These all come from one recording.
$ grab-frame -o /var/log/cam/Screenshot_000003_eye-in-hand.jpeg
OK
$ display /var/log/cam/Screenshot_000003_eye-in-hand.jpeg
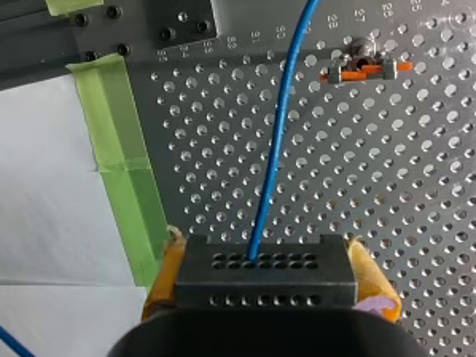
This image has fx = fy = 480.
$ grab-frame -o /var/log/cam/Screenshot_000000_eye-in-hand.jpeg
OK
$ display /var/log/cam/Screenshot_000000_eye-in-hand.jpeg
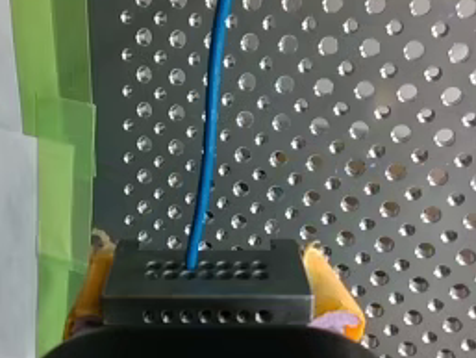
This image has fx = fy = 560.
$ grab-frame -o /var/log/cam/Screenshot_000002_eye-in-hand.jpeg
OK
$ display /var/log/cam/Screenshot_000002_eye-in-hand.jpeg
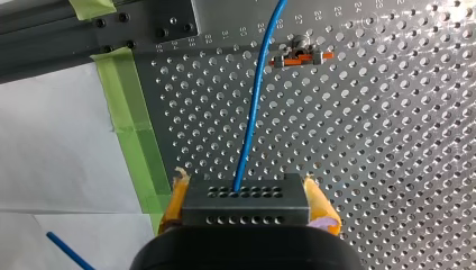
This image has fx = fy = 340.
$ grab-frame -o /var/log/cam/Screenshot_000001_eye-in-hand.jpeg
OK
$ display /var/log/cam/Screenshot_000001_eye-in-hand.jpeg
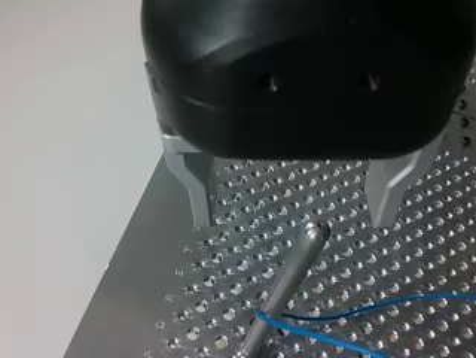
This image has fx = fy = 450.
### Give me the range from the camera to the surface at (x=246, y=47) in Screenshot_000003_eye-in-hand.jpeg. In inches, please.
about 15.1 inches

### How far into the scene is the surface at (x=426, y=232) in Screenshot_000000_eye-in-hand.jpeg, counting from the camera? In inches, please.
about 11.7 inches

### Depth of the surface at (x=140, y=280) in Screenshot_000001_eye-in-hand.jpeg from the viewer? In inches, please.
about 12.7 inches

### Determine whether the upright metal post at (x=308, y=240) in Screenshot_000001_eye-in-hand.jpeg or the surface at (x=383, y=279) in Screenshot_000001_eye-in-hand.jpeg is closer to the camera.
the upright metal post at (x=308, y=240) in Screenshot_000001_eye-in-hand.jpeg

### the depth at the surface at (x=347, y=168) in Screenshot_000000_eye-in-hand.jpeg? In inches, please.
about 11.8 inches

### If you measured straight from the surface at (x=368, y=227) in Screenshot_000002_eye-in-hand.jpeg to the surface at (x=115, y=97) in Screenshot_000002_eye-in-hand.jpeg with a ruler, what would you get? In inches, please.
about 13.9 inches

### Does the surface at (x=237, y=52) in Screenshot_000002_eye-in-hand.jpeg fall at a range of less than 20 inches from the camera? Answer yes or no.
yes

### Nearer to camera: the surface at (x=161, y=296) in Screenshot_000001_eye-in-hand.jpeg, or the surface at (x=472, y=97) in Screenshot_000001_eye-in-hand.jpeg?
the surface at (x=161, y=296) in Screenshot_000001_eye-in-hand.jpeg

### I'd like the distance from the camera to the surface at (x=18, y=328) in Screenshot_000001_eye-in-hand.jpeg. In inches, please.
about 11.6 inches

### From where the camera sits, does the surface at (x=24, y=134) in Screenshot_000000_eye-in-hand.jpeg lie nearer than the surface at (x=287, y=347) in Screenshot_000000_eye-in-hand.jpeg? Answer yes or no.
no

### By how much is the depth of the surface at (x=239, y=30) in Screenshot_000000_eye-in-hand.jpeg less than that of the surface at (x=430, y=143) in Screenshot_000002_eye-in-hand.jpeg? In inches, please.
3.2 inches

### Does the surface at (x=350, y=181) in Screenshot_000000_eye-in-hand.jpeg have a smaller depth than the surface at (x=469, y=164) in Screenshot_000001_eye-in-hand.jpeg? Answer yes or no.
yes

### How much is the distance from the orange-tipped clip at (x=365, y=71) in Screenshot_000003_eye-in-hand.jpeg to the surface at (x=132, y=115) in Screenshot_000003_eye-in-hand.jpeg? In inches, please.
about 10.0 inches

